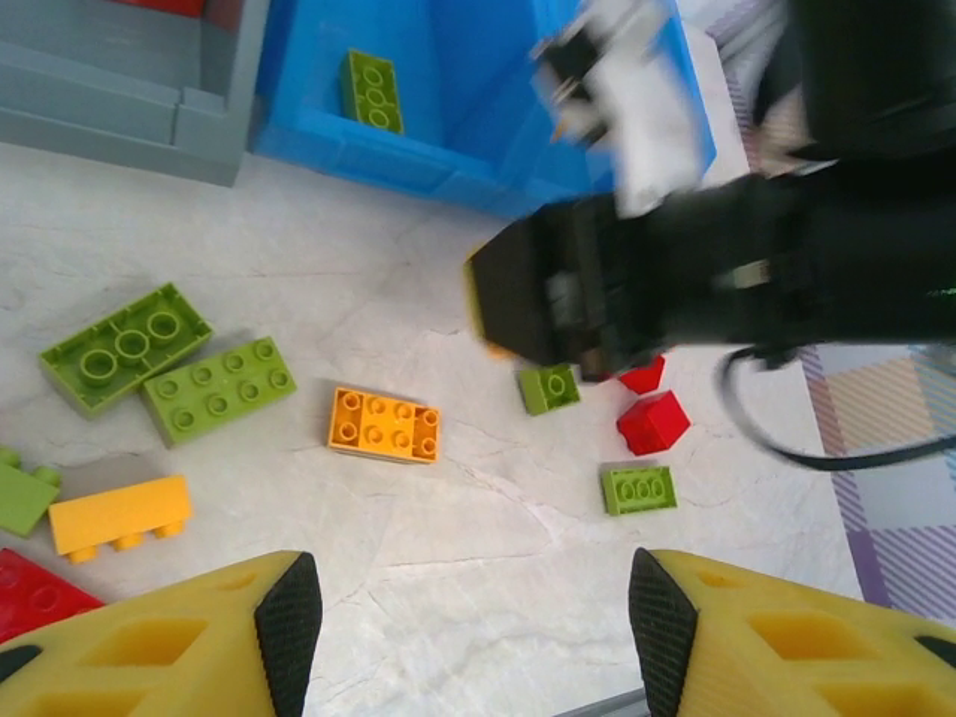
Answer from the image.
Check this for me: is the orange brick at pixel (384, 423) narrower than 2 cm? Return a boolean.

false

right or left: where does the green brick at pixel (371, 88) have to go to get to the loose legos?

left

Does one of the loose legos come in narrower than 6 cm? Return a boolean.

true

